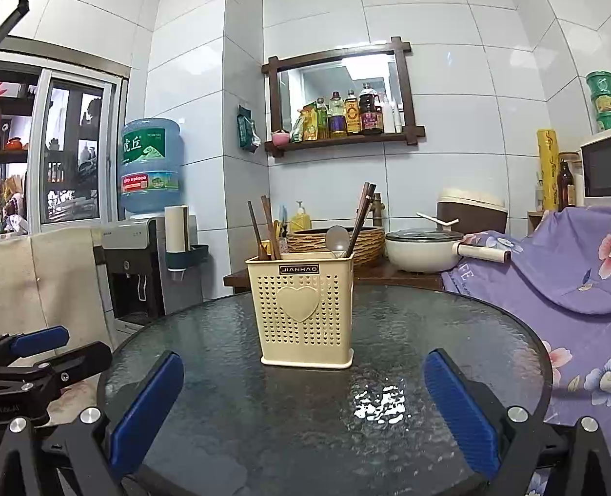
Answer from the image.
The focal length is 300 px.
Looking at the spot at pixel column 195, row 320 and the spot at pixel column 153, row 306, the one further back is the spot at pixel column 153, row 306.
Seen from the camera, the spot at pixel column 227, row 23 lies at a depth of 43.5in.
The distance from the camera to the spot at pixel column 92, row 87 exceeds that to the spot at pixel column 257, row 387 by 24.8in.
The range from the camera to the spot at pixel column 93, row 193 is 43.7in.
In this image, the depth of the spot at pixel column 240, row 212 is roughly 50.0in.
